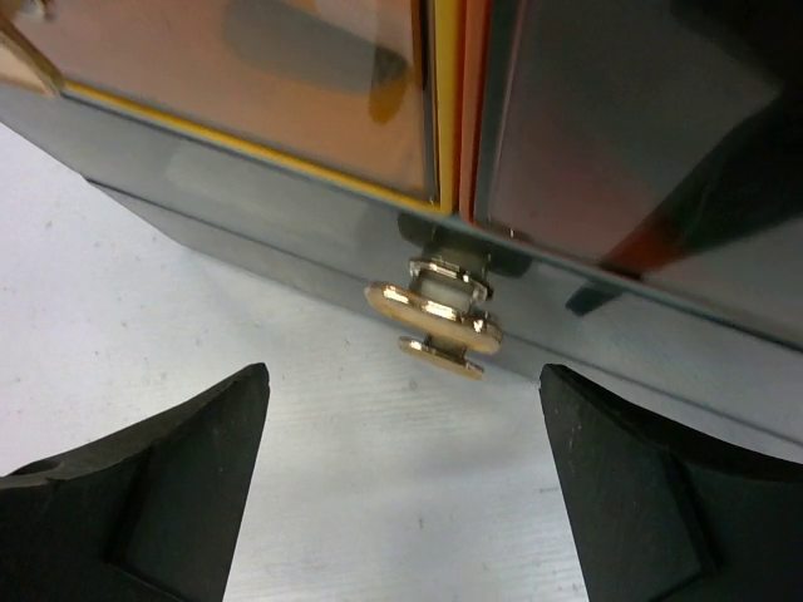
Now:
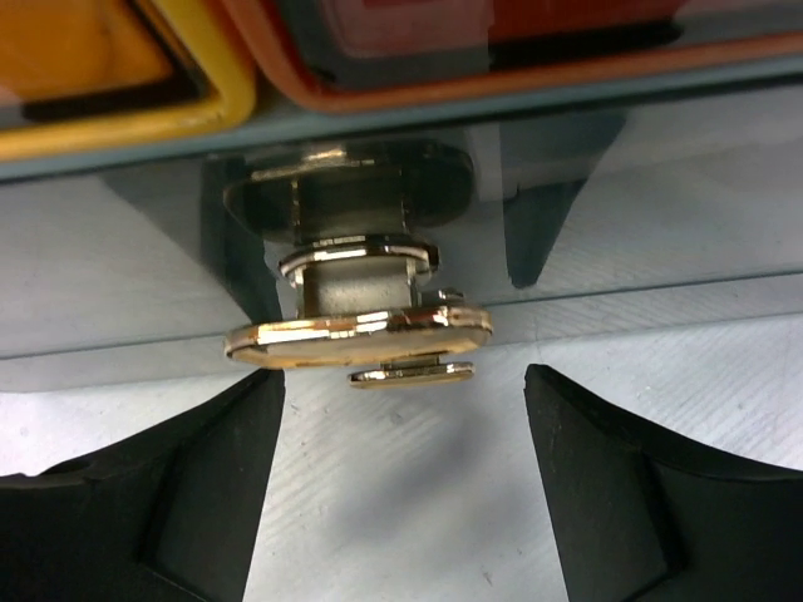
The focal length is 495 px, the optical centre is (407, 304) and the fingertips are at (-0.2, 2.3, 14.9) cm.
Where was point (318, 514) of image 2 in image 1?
[328, 422]
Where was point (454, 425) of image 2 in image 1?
[451, 409]
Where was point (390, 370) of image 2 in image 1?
[429, 346]
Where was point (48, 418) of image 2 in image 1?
[182, 266]
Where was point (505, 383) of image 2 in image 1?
[500, 398]
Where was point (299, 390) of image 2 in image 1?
[358, 333]
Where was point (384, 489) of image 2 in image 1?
[381, 427]
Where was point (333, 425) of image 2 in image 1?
[367, 367]
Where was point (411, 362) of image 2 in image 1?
[446, 345]
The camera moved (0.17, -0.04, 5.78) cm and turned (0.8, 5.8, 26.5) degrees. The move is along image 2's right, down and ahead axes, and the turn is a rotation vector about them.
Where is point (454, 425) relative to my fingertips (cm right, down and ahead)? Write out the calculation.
Same point in image 1: (451, 409)
Lens distortion: small
With the camera's turn undone = (451, 409) rotated by (-0.8, -5.8, -26.5) degrees = (446, 396)
Disparity in y = 396 - 425 = -29 px
Pixels from centre = 396 - 304 = 92 px
Depth = (focal length * move down - pixels from centre * move ahead) / disparity = (495 * (-0.04) - 92 * 5.78) / (-29) = (-19.8 - 531.76) / (-29) = -551.56 / (-29) = 19.0 cm
Right of the camera = (x - centre x) * depth / focal length = (454 - 407) * 19.0 / 495 = 1.8 cm
Down from the camera = (y - centre y) * depth / focal length = (425 - 304) * 19.0 / 495 = 4.6 cm
From the fingertips = (right, down, depth) - fingertips = (1.8, 4.6, 19.0) - (-0.2, 2.3, 14.9) = (2.0, 2.3, 4.1) cm
Between the fingers? no
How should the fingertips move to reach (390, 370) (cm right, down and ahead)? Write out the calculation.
Same point in image 1: (429, 346)
Lens distortion: small
With the camera's turn undone = (429, 346) rotated by (-0.8, -5.8, -26.5) degrees = (399, 350)
Disparity in y = 350 - 370 = -20 px
Pixels from centre = 350 - 304 = 46 px
Depth = (focal length * move down - pixels from centre * move ahead) / disparity = (495 * (-0.04) - 46 * 5.78) / (-20) = (-19.8 - 265.88) / (-20) = -285.68 / (-20) = 14.3 cm
Right of the camera = (x - centre x) * depth / focal length = (390 - 407) * 14.3 / 495 = -0.5 cm
Down from the camera = (y - centre y) * depth / focal length = (370 - 304) * 14.3 / 495 = 1.9 cm
From the fingertips = (right, down, depth) - fingertips = (-0.5, 1.9, 14.3) - (-0.2, 2.3, 14.9) = (-0.3, -0.4, -0.6) cm
Between the fingers? yes
